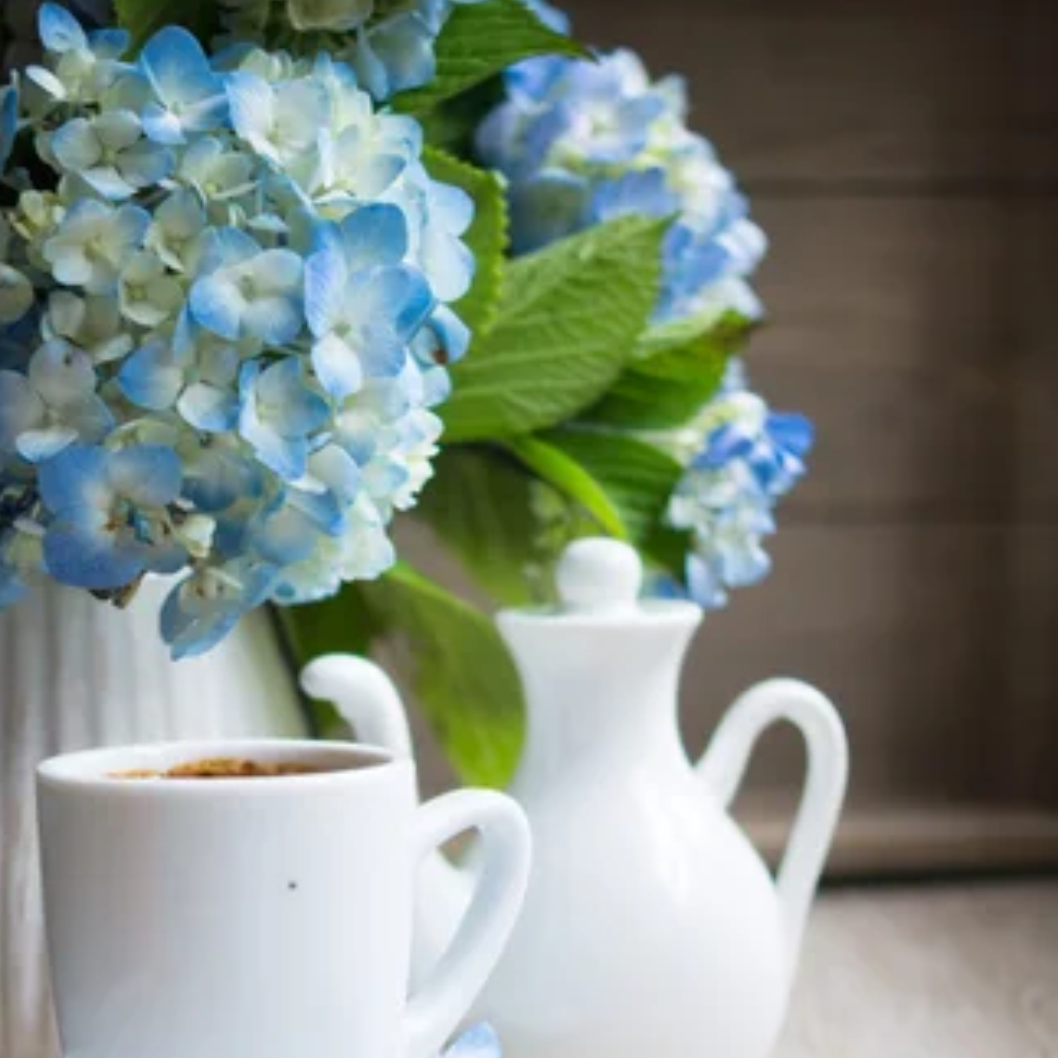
How distant is the white coffee cup @ column 250, row 964 from the white ceramic pitcher @ column 633, row 859 (millimeters)? No need to be exact. Answer: 121 millimeters
Between the white coffee cup @ column 250, row 964 and the creamer handle @ column 813, row 794, which is further from where the shot was taken? Answer: the creamer handle
Jaw opening for the creamer handle @ column 813, row 794 (millimeters)? No need to be exact. Answer: 26 millimeters
